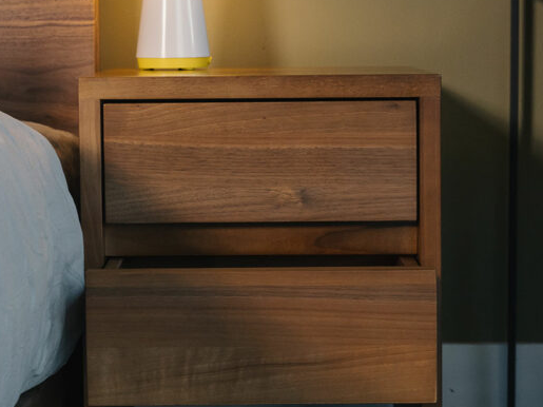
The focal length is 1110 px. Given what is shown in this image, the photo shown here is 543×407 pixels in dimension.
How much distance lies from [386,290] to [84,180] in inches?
15.9

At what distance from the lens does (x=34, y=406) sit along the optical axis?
1280 millimetres

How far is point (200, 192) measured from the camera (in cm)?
141

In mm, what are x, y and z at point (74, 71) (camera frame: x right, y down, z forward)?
(-315, -212, 1764)

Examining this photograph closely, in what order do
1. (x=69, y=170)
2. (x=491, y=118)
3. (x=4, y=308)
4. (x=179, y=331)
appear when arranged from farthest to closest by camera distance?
(x=491, y=118), (x=69, y=170), (x=179, y=331), (x=4, y=308)

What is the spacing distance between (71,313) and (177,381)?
15 cm

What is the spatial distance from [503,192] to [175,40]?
0.62m

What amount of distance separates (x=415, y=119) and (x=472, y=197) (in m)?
0.49

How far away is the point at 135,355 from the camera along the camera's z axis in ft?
4.33

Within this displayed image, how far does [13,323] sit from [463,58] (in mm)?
1024

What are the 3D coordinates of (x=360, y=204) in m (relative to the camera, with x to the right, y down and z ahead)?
(0.11, 0.00, 1.42)

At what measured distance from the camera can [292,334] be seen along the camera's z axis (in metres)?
1.33

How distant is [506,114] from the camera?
73.2 inches

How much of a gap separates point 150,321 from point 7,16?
675mm

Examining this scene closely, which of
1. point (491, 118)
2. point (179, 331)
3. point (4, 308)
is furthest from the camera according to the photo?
point (491, 118)

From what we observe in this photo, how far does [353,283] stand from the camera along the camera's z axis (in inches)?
51.8

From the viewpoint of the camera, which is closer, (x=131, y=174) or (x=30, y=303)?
(x=30, y=303)

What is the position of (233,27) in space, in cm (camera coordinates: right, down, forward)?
(-6, -29, 184)

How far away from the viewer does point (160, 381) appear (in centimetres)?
133

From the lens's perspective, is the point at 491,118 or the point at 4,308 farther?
the point at 491,118

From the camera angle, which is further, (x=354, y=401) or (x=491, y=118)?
(x=491, y=118)

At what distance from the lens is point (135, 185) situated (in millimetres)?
1410

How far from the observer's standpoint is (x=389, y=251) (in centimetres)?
147
